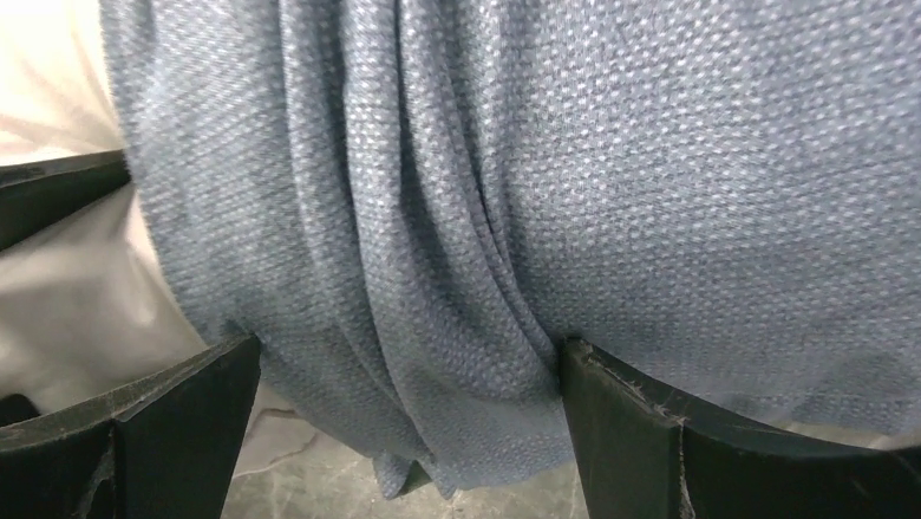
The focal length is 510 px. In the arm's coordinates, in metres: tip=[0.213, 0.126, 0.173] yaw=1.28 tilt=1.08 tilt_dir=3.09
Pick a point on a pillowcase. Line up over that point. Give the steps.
Pillowcase: at (451, 237)
Where the gripper would land: (410, 345)
Gap right in the picture ≈ 0.028 m
Gap up in the picture ≈ 0.021 m
Picture right, in the arm's axes = (cos(yaw), sin(yaw)) = (cos(1.28), sin(1.28)) = (0.287, 0.958)
Picture up, in the arm's axes = (-sin(yaw), cos(yaw)) = (-0.958, 0.287)
Move = gap right * picture right + gap up * picture up = 0.028 * (0.287, 0.958) + 0.021 * (-0.958, 0.287) = (-0.012, 0.033) m
Target = tip + move = (0.213, 0.126) + (-0.012, 0.033) = (0.201, 0.159) m
Distance to move = sqrt((-0.012)^2 + 0.033^2) = 0.035 m
Lined up to begin with (within 0.02 m)? 0.035 >= 0.02, so no
